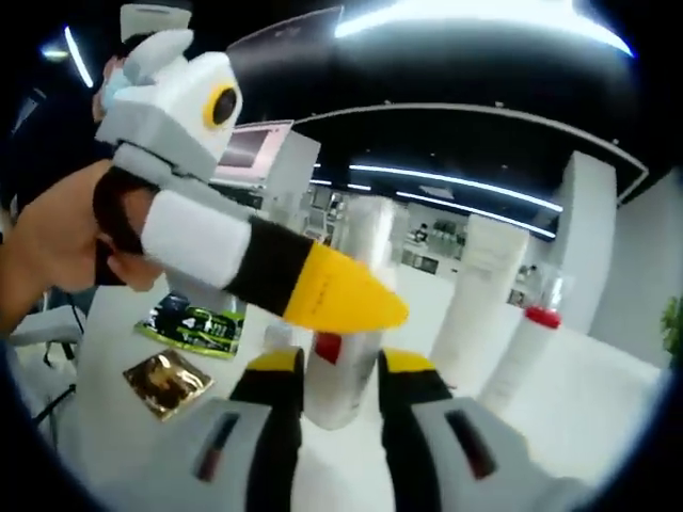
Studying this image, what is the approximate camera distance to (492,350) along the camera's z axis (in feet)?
1.09

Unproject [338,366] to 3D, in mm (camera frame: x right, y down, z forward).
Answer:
(-1, 50, 91)

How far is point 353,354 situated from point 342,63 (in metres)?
3.08

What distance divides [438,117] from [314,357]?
11.521ft

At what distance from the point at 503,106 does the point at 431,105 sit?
97.6 cm

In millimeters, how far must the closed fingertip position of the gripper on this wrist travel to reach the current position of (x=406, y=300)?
437

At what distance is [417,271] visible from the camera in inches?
40.79

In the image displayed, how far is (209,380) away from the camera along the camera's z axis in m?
0.14

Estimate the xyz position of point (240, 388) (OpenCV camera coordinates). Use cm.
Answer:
(-4.0, 5.3, 7.1)

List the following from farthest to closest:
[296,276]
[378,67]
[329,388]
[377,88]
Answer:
[377,88], [378,67], [329,388], [296,276]

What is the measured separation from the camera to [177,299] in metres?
0.24

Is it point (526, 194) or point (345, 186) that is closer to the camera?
point (526, 194)

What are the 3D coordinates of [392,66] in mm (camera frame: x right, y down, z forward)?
(585, -2141, 1839)

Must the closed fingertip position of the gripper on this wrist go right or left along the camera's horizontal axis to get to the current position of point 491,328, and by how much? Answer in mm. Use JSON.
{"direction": "right", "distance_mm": 117}

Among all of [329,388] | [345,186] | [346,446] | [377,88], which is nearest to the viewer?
[329,388]

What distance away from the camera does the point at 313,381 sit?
0.10m

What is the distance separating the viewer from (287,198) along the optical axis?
4789 millimetres

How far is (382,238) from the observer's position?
0.10m

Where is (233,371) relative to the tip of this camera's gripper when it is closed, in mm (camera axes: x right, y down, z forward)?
(-109, 51, 40)

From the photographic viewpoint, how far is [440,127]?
110.52 inches

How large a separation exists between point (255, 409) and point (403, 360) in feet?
0.23

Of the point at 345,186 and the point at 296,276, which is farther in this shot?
the point at 345,186

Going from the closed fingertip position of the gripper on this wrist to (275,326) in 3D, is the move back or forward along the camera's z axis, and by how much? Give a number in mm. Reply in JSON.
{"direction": "forward", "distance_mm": 94}

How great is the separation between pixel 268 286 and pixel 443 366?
0.593 feet

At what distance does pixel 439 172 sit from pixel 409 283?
454.7cm

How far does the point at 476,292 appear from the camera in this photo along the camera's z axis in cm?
16.1

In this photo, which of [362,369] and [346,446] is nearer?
[362,369]
